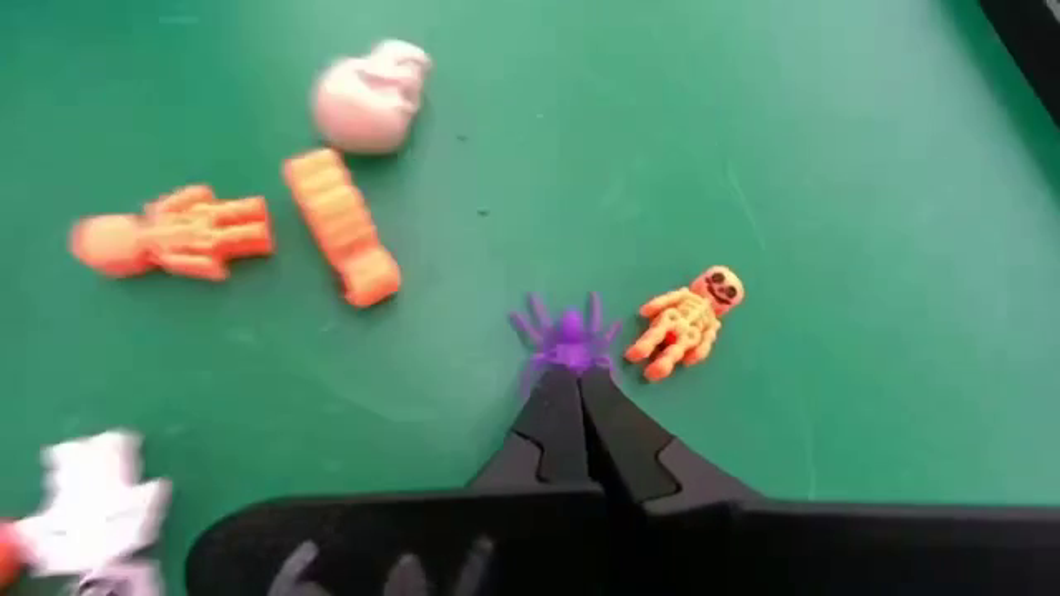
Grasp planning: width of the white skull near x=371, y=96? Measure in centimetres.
about 2.5 cm
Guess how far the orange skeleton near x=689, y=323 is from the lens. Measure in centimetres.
about 13.1 cm
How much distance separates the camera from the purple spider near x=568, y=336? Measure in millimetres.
about 133 mm
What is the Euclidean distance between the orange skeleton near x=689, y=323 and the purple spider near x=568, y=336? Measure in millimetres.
about 30 mm
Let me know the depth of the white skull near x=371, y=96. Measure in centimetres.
about 12.9 cm
